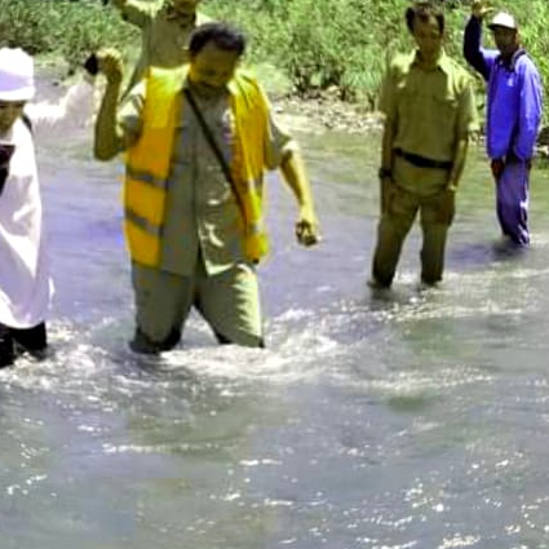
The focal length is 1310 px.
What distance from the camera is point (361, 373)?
624cm

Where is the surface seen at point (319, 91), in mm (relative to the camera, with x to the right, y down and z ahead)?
(644, -2604, 18597)

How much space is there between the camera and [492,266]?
347 inches

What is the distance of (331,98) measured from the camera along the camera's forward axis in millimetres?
18113

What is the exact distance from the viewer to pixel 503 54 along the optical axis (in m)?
8.64

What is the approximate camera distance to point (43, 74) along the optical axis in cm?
2403

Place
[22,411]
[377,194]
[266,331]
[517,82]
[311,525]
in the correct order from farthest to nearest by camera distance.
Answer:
1. [377,194]
2. [517,82]
3. [266,331]
4. [22,411]
5. [311,525]

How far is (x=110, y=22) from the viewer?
2704 cm

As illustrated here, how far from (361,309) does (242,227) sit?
6.82 ft

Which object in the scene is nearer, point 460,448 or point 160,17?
point 460,448

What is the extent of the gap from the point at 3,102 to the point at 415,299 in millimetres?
3363

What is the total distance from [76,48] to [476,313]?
19.6m

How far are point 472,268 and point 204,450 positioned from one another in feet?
13.3

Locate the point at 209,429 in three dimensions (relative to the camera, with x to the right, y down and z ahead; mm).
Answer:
(-263, 627, 5359)

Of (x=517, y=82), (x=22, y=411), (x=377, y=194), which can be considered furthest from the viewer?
(x=377, y=194)

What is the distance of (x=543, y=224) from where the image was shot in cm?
1030

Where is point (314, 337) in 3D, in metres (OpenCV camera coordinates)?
(0.21, 0.33, 6.96)

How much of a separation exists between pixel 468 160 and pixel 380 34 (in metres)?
4.57

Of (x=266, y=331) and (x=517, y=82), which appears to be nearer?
(x=266, y=331)

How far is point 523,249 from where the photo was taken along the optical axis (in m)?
9.31

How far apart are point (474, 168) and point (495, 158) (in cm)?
443

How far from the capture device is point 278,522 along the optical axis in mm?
4361

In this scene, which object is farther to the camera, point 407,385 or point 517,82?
point 517,82
